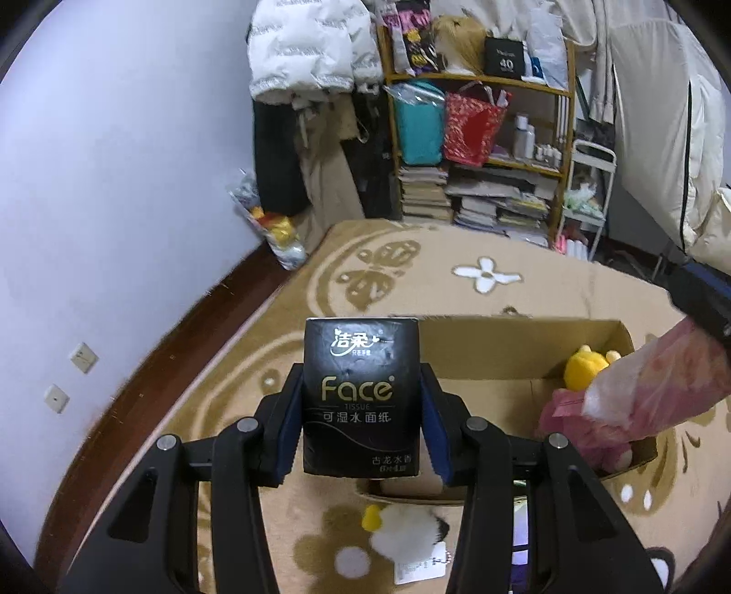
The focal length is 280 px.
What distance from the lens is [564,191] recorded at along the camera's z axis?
0.80 metres

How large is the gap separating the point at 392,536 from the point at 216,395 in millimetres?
276

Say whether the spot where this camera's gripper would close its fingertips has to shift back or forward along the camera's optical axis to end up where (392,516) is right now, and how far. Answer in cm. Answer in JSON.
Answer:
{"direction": "forward", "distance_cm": 4.1}

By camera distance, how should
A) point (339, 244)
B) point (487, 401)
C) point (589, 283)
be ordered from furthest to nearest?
point (339, 244) → point (589, 283) → point (487, 401)

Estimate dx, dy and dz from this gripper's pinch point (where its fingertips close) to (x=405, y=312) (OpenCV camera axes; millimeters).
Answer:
(61, -16, 255)

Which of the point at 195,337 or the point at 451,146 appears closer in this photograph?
the point at 451,146

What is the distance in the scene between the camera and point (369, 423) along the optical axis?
0.320 feet

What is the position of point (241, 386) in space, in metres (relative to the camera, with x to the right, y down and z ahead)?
(-0.157, 0.115, 0.332)

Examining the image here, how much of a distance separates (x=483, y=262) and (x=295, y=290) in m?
0.32

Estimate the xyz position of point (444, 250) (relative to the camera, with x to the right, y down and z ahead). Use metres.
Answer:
(0.148, -0.086, 0.488)

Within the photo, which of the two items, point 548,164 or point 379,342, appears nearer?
point 379,342

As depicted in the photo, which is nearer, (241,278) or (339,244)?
(339,244)

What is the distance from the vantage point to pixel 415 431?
9.8 centimetres

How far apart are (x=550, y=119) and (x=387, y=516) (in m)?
1.37

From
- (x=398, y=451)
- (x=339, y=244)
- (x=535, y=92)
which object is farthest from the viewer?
(x=535, y=92)

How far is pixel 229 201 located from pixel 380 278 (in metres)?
0.89

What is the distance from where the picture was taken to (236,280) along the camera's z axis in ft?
3.89

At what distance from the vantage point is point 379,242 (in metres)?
0.55

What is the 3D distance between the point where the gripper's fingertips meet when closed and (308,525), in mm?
199

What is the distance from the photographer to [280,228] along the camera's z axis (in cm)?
109.7

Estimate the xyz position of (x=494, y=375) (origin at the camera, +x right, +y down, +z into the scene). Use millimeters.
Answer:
(145, 84, 277)

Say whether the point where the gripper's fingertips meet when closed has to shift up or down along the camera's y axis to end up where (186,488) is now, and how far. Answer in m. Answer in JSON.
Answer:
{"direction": "down", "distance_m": 0.019}

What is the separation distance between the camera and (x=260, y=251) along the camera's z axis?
1.27m

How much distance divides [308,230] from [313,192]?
16.7 centimetres

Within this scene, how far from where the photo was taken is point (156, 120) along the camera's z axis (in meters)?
0.62

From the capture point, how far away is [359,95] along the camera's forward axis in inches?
36.49

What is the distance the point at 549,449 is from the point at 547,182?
46.49 inches
